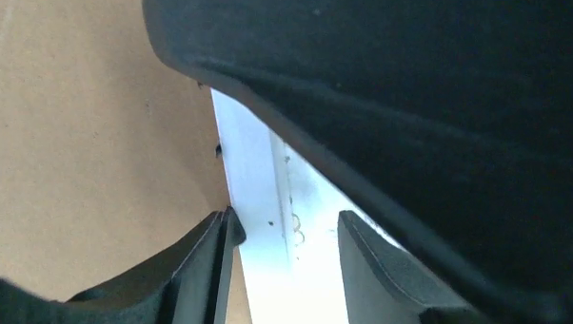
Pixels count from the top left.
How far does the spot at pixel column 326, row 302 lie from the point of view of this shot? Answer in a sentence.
It's about 167 mm away.
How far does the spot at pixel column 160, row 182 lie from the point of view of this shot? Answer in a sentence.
It's about 150 mm away.
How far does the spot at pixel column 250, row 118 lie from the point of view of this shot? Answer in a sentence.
It's about 135 mm away.
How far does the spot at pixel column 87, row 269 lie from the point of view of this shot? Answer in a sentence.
It's about 168 mm away.
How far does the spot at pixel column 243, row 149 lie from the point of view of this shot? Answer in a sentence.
It's about 139 mm away.
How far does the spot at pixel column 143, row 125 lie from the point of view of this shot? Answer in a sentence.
It's about 142 mm away.
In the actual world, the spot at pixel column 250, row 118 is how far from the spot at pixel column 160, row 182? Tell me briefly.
Best guess: 44 mm.
